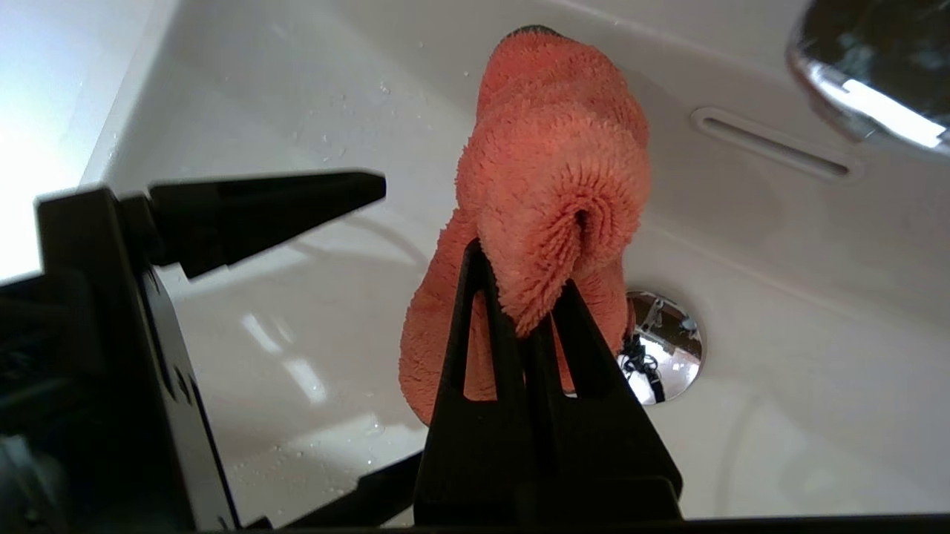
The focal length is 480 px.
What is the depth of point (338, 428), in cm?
30.9
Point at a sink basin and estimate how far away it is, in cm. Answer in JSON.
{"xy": [778, 416], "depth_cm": 24.8}
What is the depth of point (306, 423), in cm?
31.3
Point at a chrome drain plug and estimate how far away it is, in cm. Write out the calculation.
Location: (664, 348)
Endpoints: (652, 405), (669, 299)
Apparent size = sqrt((669 - 652)^2 + (405 - 299)^2) = 107 px
True size: about 5.9 cm
Distance = focal length * true size / apparent size = 480 * 5.9 / 107 = 26.5 cm
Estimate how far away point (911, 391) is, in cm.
22.9
